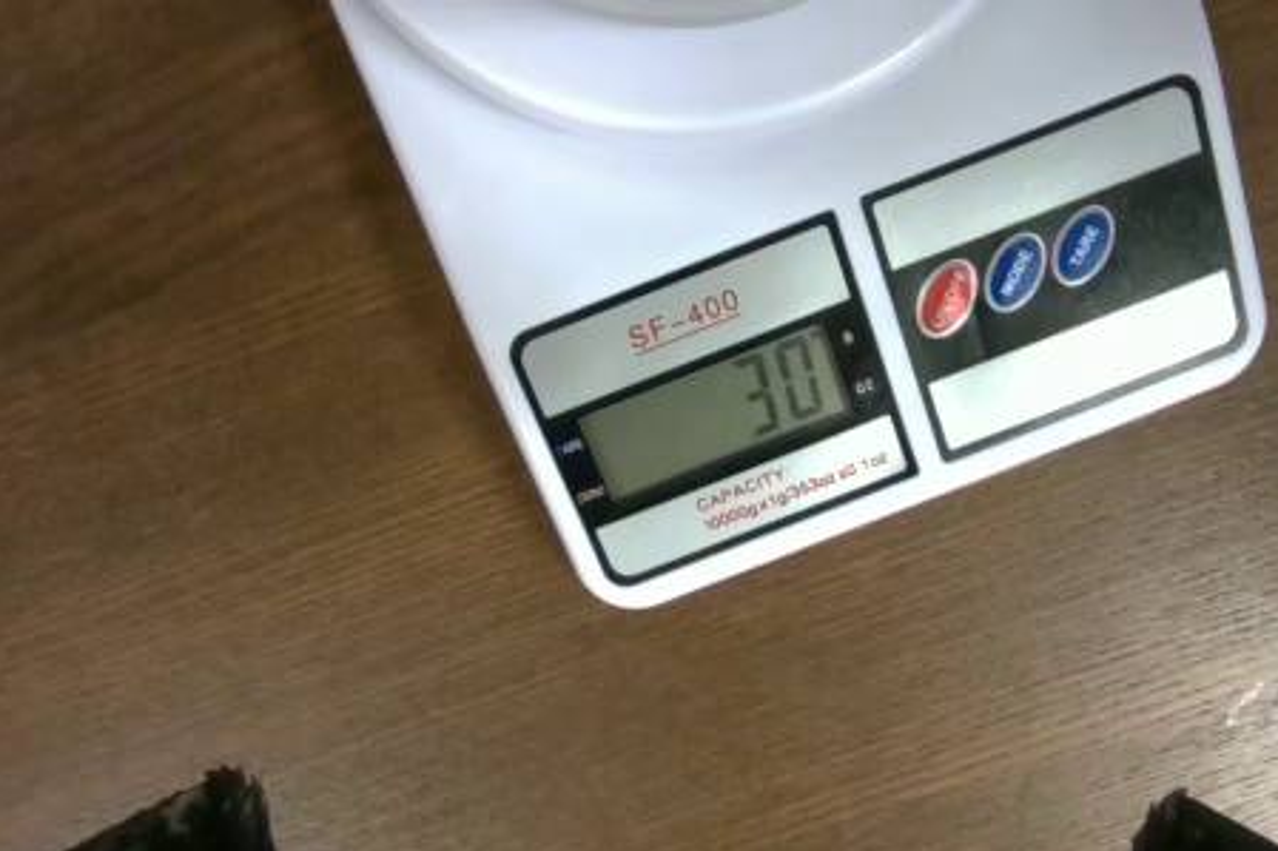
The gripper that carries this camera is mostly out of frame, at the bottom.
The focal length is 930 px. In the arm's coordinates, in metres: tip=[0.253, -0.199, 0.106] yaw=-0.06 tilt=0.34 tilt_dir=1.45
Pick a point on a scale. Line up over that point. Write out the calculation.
Scale: at (841, 229)
Going straight down, the gripper lands at: (702, 604)
Gap right in the image ≈ 0.026 m
Gap up in the image ≈ 0.080 m
Image right, in the arm's axes = (cos(yaw), sin(yaw)) = (cos(-0.06), sin(-0.06)) = (0.998, -0.060)
Image up, in the arm's axes = (-sin(yaw), cos(yaw)) = (0.060, 0.998)
Move = gap right × image right + gap up × image up = 0.026 × (0.998, -0.060) + 0.080 × (0.060, 0.998) = (0.031, 0.078) m
Goal = tip + move = (0.253, -0.199) + (0.031, 0.078) = (0.284, -0.121) m
Distance to move = √(0.031² + 0.078²) = 0.084 m
Lined up before the move (within 0.02 m)? 0.084 ≥ 0.02, so no
